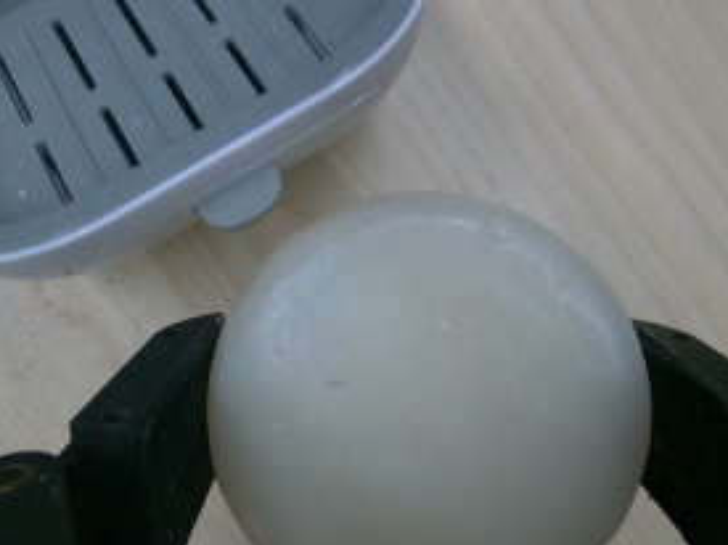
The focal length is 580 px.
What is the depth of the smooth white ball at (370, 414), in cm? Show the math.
Actual span ≈ 6.1 cm
Opposite edges: (210, 414), (647, 414)
Span in the image = 647 − 210 = 437 px
Depth = focal length × actual span ÷ span in the image = 580 × 6.1 ÷ 437 = 8.1 cm
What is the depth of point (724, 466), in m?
0.071
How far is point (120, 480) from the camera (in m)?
0.065
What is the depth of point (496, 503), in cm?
7.6
